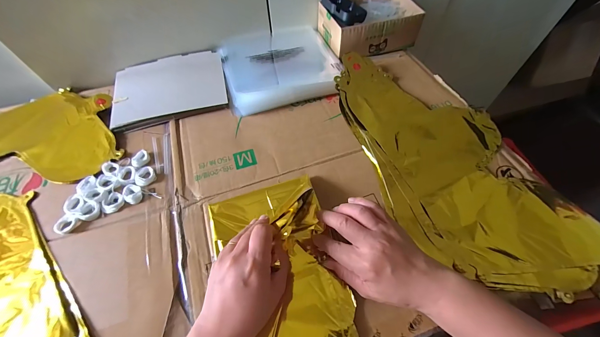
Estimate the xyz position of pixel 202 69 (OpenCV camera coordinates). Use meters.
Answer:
(-0.219, -0.221, 0.564)

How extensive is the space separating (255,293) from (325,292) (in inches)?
3.81

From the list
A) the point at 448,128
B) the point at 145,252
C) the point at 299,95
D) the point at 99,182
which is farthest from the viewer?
the point at 299,95

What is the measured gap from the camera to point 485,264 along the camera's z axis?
1.015 ft

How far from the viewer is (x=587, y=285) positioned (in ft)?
0.987

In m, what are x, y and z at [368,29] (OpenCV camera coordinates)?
(0.134, -0.275, 0.496)

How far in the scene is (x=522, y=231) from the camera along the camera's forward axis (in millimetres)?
337

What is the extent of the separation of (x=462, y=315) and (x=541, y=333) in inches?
2.50

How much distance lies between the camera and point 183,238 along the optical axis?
341 mm

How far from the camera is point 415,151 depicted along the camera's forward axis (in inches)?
15.83

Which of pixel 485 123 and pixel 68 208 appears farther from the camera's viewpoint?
pixel 485 123

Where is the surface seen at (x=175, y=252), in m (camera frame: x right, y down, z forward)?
(-0.164, 0.111, 0.330)

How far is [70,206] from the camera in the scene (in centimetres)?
36.3

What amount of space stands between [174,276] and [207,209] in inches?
3.66

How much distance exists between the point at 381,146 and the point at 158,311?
373 millimetres

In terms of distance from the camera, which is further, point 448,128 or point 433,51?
point 433,51

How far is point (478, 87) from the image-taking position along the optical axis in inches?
44.20

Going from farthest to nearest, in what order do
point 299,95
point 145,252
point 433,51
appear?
point 433,51 → point 299,95 → point 145,252

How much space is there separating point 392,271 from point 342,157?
0.631 feet

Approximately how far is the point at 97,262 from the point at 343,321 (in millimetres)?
319

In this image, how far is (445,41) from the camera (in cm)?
111.4

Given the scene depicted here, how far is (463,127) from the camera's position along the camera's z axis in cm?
42.5
